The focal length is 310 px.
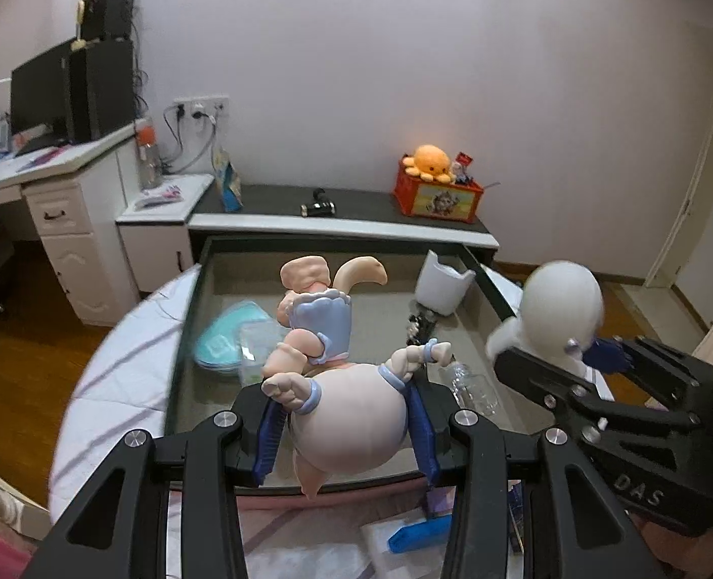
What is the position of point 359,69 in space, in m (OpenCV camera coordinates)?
(0.022, -0.851, 0.996)

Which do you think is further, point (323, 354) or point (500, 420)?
point (500, 420)

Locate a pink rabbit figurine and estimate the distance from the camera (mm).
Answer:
(350, 422), 84 mm

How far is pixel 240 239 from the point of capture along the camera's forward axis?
0.292 m

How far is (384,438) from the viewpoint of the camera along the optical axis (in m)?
0.087

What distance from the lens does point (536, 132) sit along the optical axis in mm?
1208

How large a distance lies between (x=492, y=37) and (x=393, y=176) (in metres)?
0.814

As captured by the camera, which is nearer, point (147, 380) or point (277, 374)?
point (277, 374)

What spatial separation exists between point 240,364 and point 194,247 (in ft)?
3.328

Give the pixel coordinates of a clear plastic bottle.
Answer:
[471,389]

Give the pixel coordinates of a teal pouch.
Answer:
[228,341]

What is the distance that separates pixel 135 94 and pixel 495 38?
154.2 centimetres

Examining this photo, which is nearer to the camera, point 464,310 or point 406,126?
point 464,310

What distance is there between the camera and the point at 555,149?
1267 millimetres

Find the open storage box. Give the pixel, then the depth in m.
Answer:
[188,351], 0.203 m

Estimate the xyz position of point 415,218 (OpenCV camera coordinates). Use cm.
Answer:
(23.6, -27.9, 119.8)

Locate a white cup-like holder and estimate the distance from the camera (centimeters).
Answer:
(443, 283), 30.6 centimeters

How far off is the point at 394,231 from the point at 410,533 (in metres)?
1.023

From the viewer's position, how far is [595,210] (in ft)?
5.037

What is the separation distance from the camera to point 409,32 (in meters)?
0.897

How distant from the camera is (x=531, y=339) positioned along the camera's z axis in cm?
11.9

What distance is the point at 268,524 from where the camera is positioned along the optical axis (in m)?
0.155
